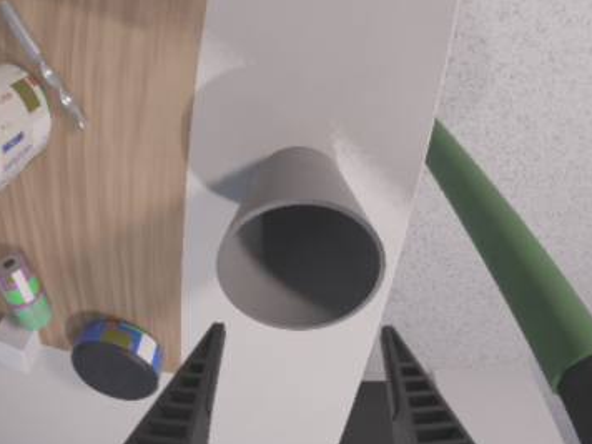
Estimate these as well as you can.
the cup near 300,245 depth (from camera) - 11.2 inches
viewer distance to the cube near 15,345 - 13.3 inches
the battery near 22,291 distance from viewpoint - 12.0 inches
measured depth of the surface at 444,163 - 31.6 inches
